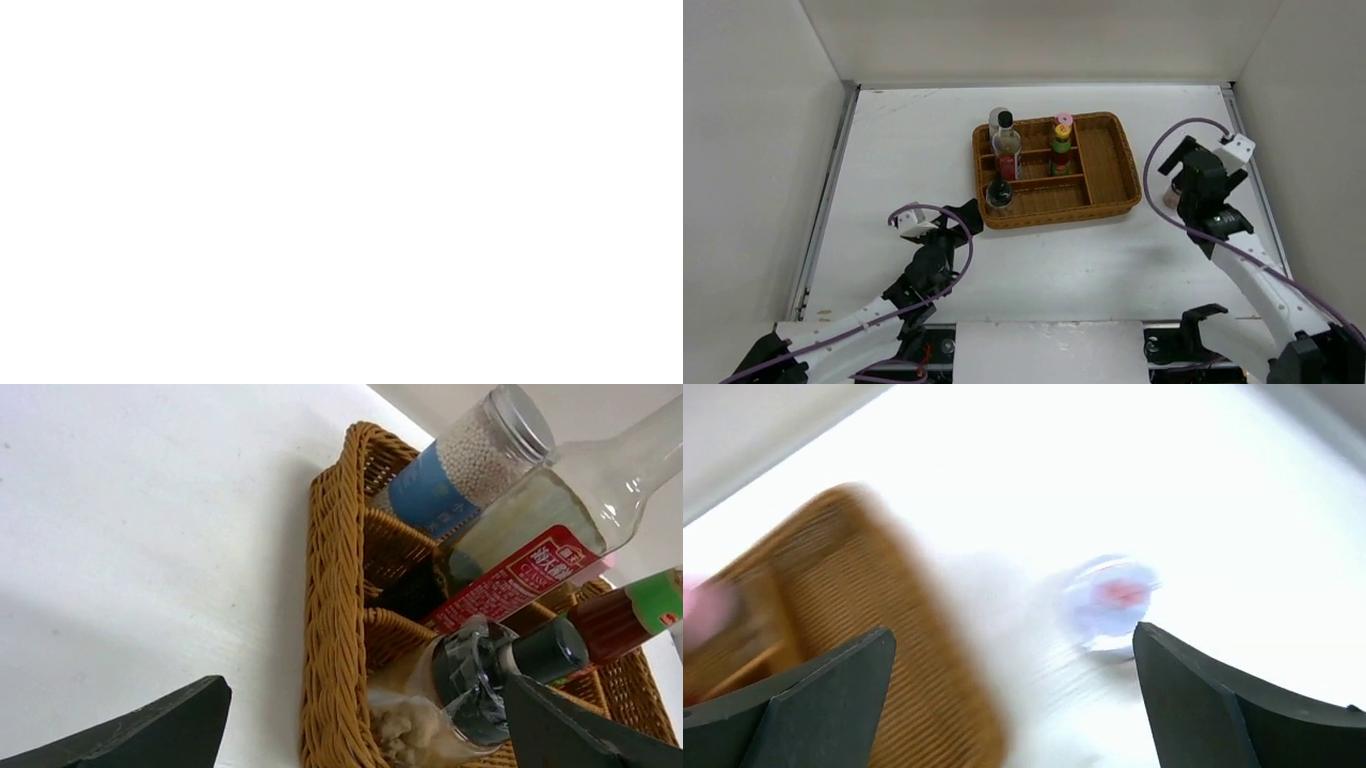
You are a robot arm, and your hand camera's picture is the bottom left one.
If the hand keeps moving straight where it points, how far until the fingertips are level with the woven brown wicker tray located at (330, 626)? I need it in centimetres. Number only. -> 9.7
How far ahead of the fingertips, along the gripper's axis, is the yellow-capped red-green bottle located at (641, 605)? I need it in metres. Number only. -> 0.144
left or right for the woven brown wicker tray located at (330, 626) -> left
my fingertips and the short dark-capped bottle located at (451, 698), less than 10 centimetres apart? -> Yes.
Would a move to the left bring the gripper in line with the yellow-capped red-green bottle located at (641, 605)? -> No.
